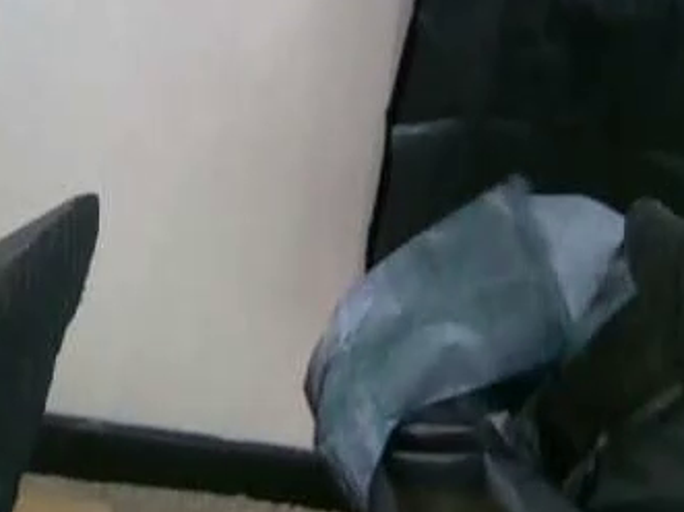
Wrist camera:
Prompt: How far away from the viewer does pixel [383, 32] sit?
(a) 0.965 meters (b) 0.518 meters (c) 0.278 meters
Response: b

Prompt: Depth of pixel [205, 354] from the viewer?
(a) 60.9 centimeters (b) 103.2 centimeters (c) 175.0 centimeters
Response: a

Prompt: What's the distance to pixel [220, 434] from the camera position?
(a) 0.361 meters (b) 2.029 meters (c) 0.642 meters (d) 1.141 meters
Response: c

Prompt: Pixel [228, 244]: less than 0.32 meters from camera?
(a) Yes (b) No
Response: b

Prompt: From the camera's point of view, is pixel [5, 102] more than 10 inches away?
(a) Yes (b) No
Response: a

